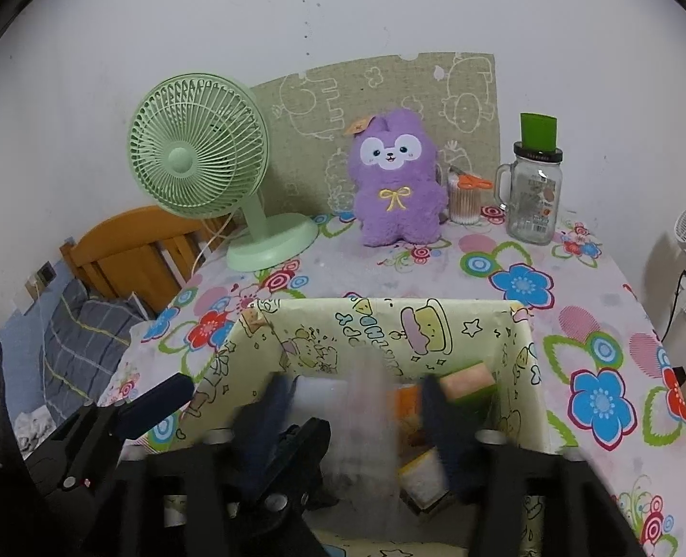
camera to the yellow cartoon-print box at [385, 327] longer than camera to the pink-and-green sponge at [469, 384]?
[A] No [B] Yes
B

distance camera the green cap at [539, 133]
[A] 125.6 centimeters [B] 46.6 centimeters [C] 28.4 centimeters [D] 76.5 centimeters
C

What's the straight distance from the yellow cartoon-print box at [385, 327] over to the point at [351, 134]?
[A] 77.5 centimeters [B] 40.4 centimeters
B

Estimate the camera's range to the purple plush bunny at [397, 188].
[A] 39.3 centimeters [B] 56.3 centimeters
A

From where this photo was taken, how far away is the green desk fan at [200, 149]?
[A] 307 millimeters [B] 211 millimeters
A

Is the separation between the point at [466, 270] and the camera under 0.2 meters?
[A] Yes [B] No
B

